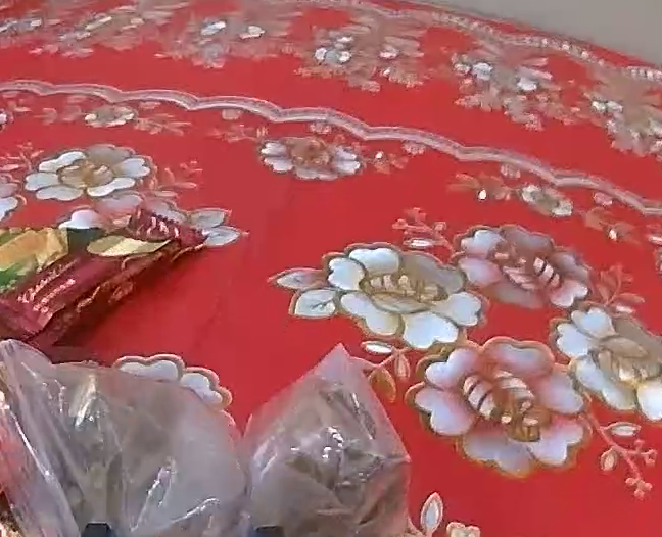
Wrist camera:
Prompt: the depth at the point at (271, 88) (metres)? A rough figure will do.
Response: About 0.37 m

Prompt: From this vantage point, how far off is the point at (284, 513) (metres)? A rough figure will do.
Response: About 0.13 m

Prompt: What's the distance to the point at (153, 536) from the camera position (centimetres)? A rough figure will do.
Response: About 10 cm

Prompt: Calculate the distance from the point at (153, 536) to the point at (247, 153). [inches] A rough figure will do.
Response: About 9 in

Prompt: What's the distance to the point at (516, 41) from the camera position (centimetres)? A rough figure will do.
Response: About 52 cm

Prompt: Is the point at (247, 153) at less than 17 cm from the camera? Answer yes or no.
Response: No

